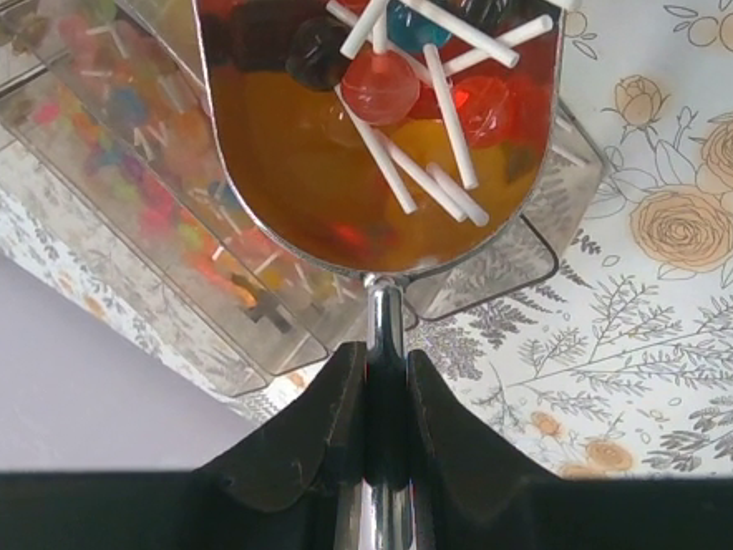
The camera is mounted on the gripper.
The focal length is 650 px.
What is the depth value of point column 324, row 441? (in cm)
9 cm
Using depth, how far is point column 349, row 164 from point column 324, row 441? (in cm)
5 cm
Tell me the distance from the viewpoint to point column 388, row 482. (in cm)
12 cm
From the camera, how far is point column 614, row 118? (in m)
0.23 m
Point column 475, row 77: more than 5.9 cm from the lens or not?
yes
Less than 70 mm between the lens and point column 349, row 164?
no
